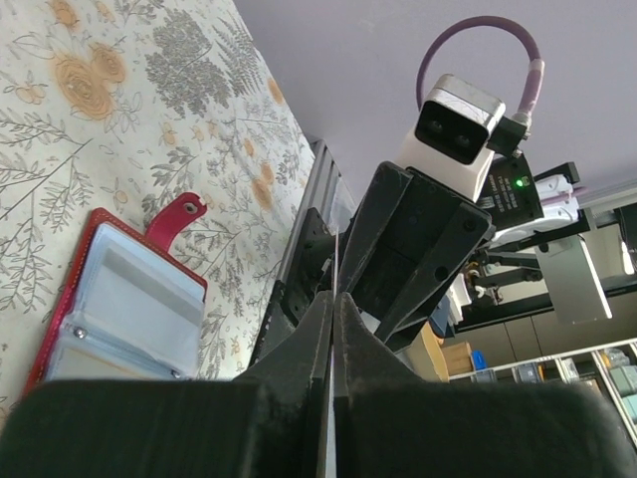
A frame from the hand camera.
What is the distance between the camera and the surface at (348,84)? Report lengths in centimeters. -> 69.9
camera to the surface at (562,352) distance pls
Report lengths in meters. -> 3.920
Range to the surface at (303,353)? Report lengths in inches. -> 3.5
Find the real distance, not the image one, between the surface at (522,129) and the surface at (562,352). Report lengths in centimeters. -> 444.3
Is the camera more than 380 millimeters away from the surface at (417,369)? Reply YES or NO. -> YES
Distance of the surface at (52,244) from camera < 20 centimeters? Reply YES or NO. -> NO
